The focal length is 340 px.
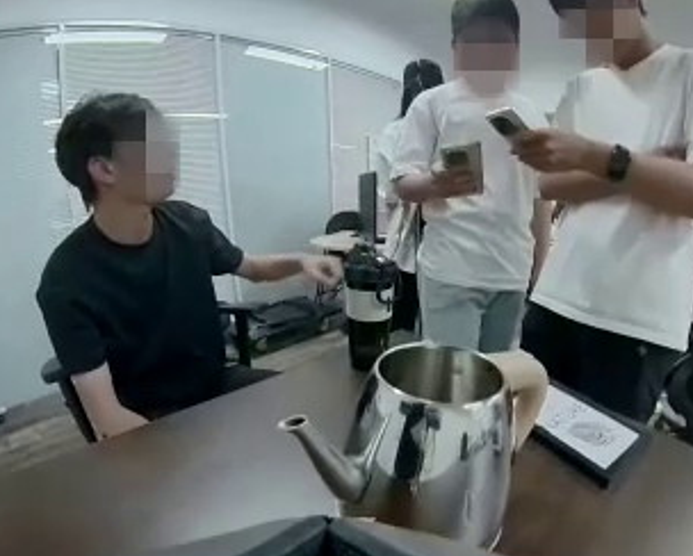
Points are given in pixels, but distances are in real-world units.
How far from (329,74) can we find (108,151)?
3.134m

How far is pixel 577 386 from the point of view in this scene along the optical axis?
70.2 cm

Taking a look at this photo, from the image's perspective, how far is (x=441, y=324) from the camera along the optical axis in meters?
1.076

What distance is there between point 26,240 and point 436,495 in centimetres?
256.9

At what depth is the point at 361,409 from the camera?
0.840 feet

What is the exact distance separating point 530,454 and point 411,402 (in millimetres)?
285

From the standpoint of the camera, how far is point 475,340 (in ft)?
3.538

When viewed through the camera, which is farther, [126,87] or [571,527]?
[126,87]

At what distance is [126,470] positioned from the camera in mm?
340

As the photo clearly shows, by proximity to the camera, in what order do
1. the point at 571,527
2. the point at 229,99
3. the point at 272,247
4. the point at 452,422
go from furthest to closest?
the point at 272,247, the point at 229,99, the point at 571,527, the point at 452,422

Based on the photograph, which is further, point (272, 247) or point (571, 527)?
point (272, 247)

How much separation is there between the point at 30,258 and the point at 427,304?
2326mm

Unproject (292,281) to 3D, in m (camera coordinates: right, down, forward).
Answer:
(-0.499, 0.024, 3.223)

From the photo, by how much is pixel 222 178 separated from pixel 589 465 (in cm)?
280.0

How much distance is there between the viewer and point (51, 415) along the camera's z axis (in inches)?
61.80

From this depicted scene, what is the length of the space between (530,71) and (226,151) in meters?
3.656

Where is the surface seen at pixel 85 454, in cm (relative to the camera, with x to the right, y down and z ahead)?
(-36.2, 22.6, 36.0)

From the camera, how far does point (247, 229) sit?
282.3 cm

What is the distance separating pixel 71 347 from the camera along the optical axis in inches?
23.39

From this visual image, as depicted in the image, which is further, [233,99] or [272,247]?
[272,247]

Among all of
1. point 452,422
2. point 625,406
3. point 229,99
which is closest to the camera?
point 452,422

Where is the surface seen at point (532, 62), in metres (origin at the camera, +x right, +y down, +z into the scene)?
(2.197, -2.671, 3.732)

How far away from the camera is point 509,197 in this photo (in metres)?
0.959
